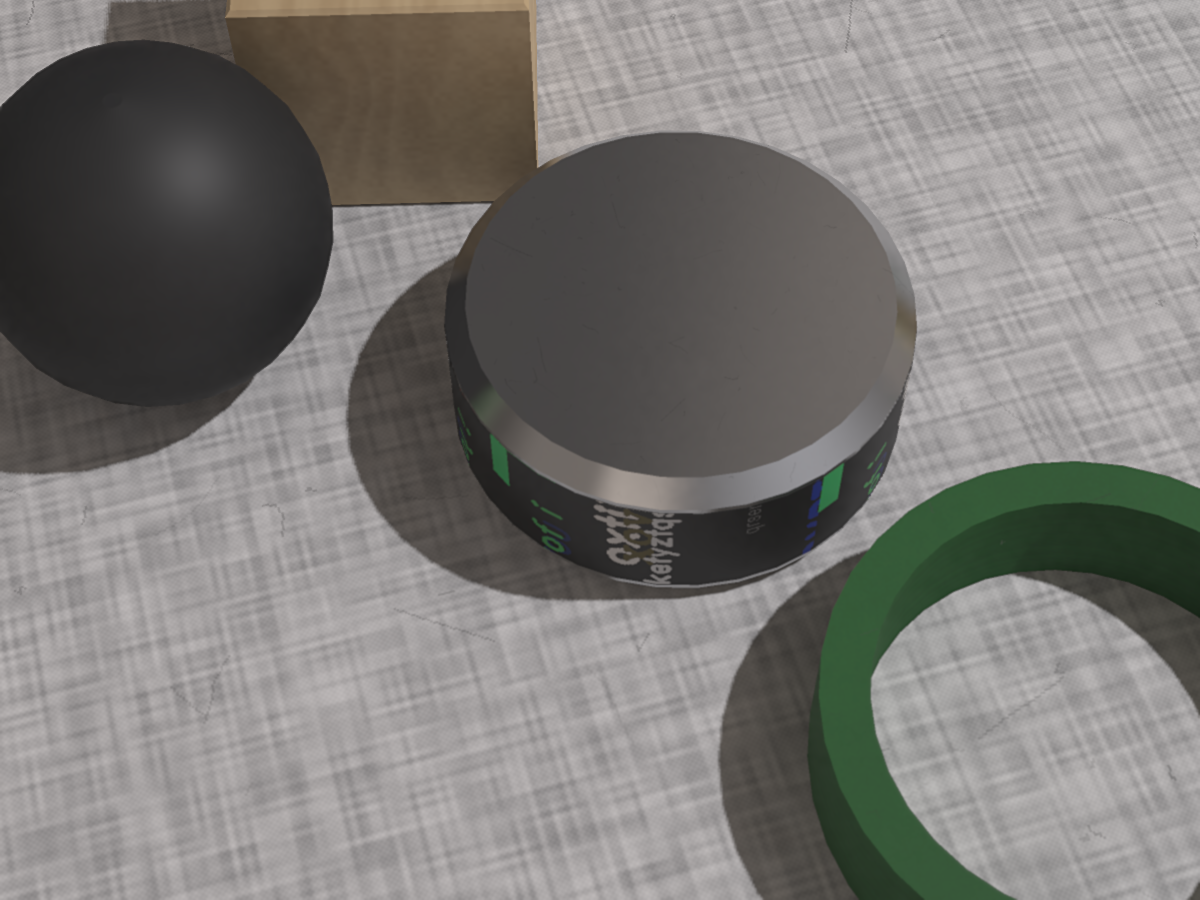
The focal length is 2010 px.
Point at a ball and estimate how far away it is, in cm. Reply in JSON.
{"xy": [156, 223], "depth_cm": 33.8}
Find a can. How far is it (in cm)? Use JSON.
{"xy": [679, 356], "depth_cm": 35.1}
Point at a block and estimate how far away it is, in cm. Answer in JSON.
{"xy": [402, 91], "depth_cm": 38.6}
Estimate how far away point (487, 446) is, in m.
0.354
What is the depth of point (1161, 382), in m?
0.390
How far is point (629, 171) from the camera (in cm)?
37.4
